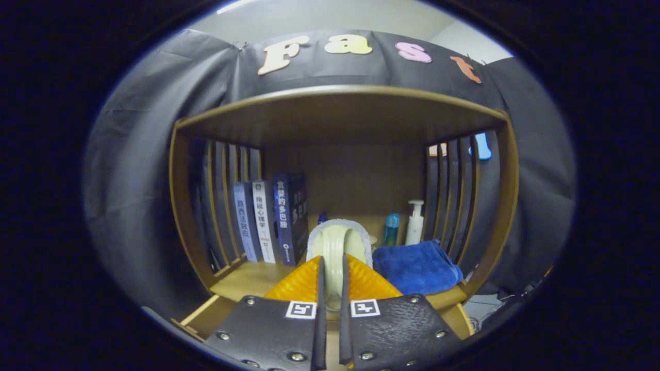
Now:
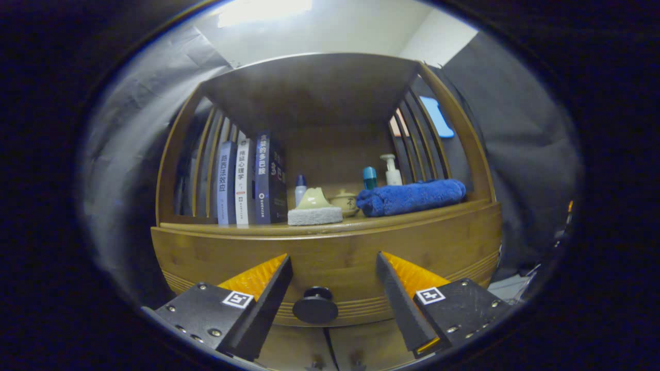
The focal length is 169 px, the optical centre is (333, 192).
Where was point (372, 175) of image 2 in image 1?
[395, 223]
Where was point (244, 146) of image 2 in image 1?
[260, 191]
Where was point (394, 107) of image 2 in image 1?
[440, 141]
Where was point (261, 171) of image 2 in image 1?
[282, 223]
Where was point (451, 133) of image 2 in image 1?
[491, 153]
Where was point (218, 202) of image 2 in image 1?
[244, 244]
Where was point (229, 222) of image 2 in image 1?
[257, 260]
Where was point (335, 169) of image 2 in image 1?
[358, 199]
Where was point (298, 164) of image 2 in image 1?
[320, 188]
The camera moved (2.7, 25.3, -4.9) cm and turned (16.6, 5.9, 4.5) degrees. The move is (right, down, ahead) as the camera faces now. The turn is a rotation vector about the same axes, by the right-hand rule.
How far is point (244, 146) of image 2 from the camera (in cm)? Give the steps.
In image 1: (260, 191)
Lens distortion: too large to triangulate
Estimated depth ≈ 38.2 cm
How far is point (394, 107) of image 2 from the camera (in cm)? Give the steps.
In image 1: (440, 141)
Lens distortion: too large to triangulate
Estimated depth ≈ 46.5 cm
